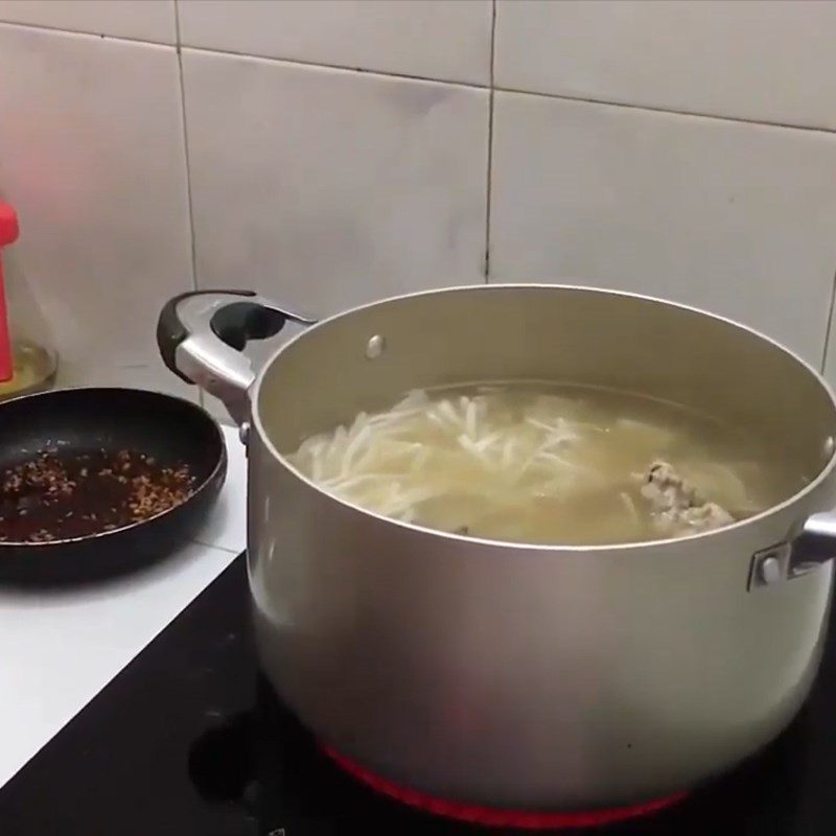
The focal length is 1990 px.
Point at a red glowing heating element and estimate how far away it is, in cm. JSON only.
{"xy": [491, 812], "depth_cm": 76.3}
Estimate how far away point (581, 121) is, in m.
0.96
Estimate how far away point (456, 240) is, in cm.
102.0
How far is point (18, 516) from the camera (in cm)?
96.2
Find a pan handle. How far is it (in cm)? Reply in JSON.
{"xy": [219, 341], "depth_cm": 85.9}
